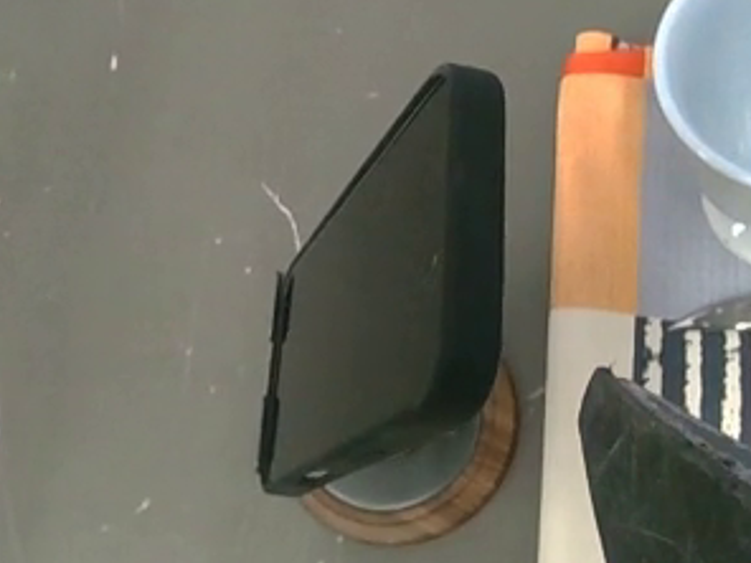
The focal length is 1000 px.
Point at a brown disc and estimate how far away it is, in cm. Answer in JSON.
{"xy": [427, 521], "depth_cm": 35.2}
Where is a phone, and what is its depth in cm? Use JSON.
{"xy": [389, 305], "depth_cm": 21.2}
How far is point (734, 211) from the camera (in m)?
0.296
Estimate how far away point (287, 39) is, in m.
0.461
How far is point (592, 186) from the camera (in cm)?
36.3
